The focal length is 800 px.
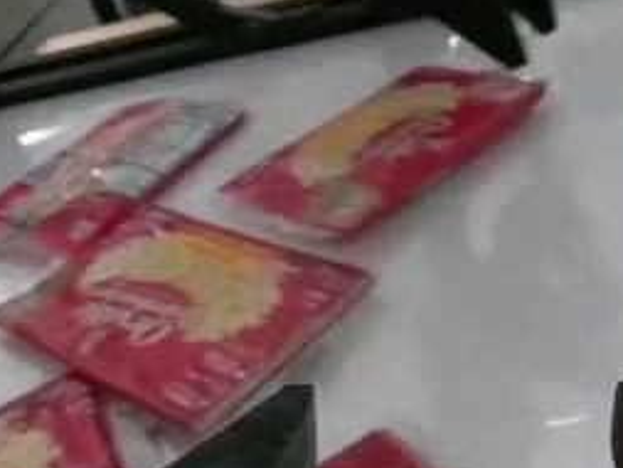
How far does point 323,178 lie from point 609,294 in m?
0.161

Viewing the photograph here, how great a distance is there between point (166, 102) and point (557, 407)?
1.214 feet

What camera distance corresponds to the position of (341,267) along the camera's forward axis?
1.140ft

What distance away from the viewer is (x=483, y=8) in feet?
1.194

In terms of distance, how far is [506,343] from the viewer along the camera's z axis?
0.964 feet

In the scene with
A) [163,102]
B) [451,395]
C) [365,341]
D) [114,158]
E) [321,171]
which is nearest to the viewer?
[451,395]

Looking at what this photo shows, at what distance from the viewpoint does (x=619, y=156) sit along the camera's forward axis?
0.379m

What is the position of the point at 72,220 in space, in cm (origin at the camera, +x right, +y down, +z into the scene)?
(-12.7, -0.7, 44.3)

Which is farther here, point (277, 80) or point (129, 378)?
point (277, 80)

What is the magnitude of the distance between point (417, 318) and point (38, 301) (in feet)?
0.591

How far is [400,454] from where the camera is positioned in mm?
249

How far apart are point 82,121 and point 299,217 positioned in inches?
10.28

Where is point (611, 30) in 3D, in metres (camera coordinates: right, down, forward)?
(0.192, -0.130, 0.502)

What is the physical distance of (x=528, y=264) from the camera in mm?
329

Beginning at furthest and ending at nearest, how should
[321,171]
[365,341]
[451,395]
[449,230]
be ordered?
[321,171] > [449,230] > [365,341] > [451,395]

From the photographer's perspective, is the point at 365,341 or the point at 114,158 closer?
the point at 365,341

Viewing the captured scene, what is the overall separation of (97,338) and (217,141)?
0.630 ft

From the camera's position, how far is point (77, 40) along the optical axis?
30.36 inches

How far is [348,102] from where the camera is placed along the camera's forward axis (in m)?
0.507

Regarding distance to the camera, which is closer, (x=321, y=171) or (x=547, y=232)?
(x=547, y=232)

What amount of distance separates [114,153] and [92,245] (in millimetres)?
91

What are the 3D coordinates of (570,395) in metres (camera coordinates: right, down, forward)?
(0.089, 0.055, 0.265)

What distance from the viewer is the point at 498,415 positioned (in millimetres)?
266
